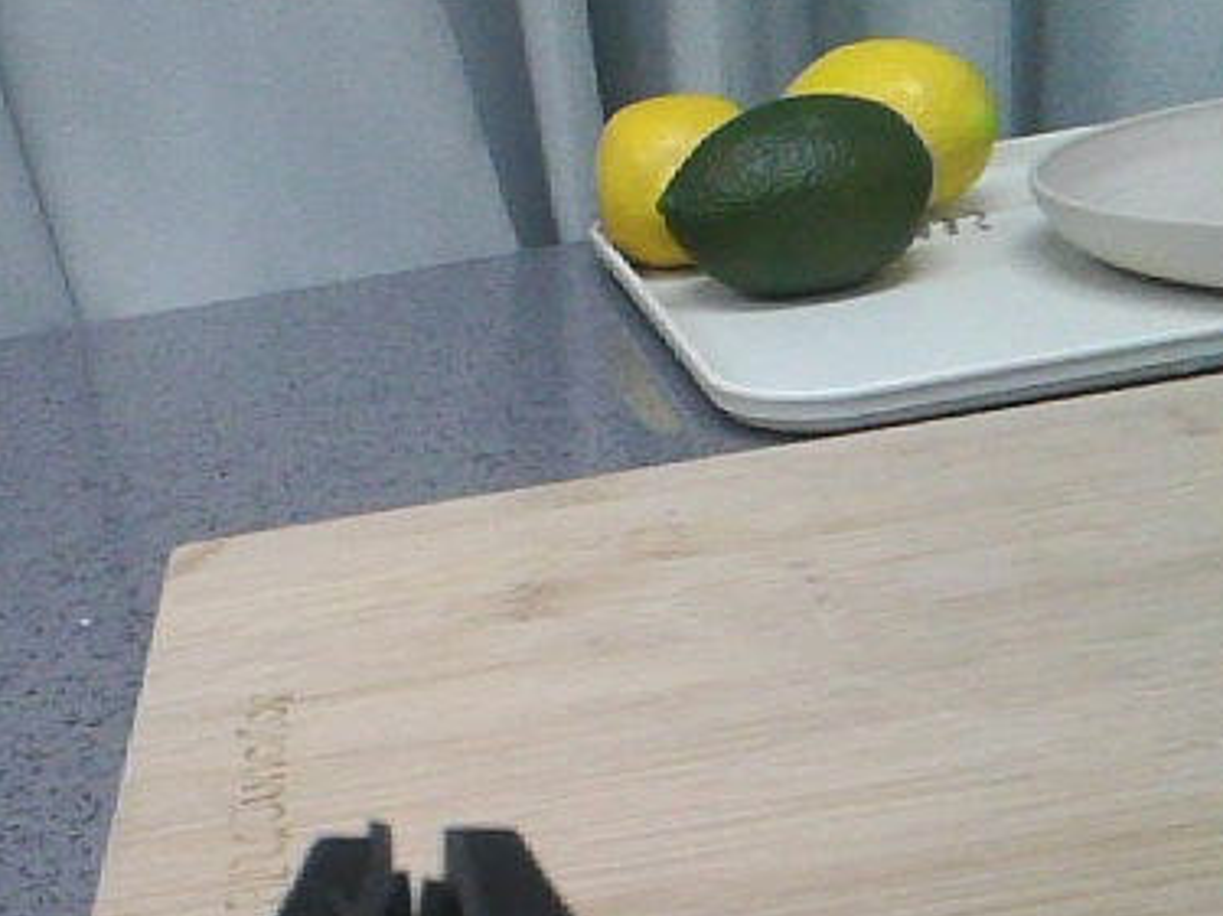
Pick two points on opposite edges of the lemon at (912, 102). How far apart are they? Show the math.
Physical size ~ 6.9 cm
Opposite edges: (840, 46), (986, 161)
Apparent size = sqrt((986 - 840)**2 + (161 - 46)**2) = 186 px
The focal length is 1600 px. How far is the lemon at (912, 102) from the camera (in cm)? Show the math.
Distance = focal length * physical size / apparent size = 1600 * 6.9 / 186 = 59.4 cm
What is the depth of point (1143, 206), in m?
0.567
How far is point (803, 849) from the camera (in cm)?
23.2
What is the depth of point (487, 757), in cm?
26.9
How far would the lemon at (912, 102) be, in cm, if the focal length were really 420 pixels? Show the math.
Distance = focal length * physical size / apparent size = 420 * 6.9 / 186 = 15.6 cm
